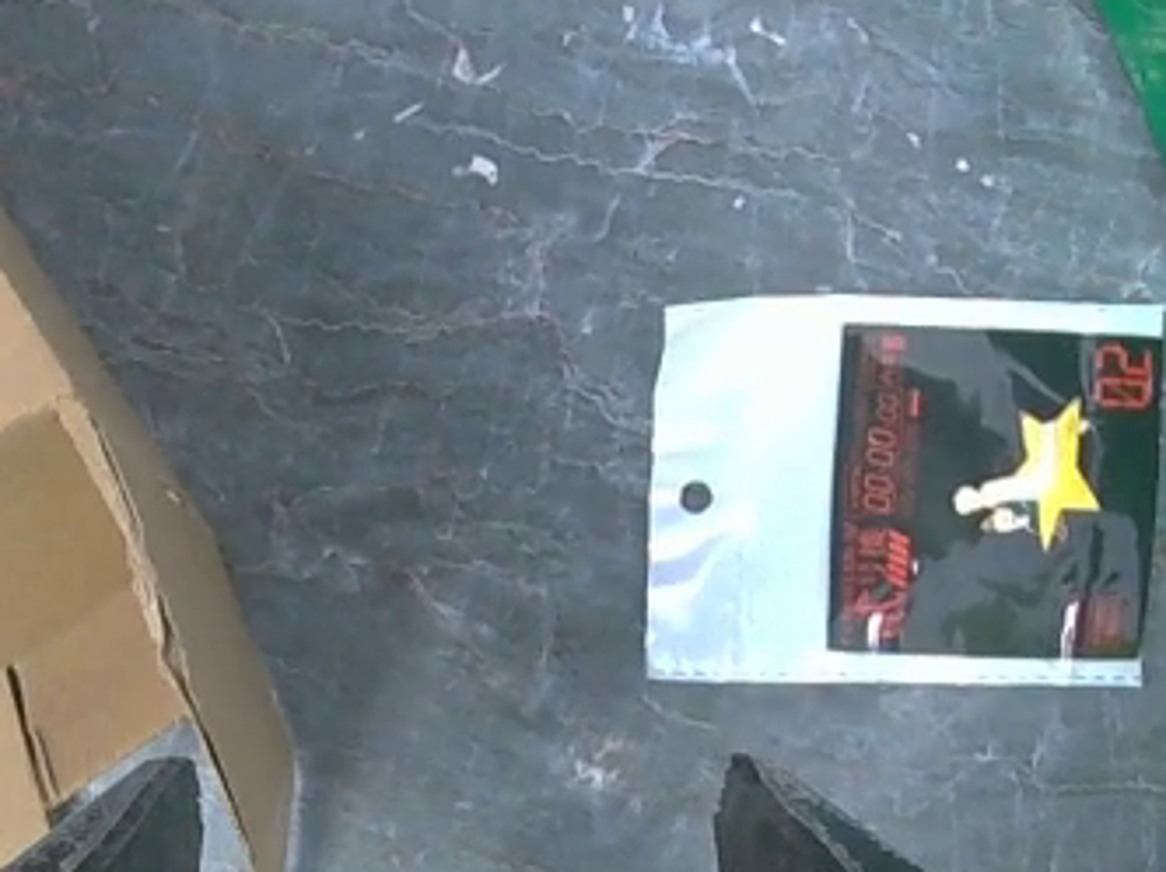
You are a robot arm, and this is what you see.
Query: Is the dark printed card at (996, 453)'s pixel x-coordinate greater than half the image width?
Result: yes
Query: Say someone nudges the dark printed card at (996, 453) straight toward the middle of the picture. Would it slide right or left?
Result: left
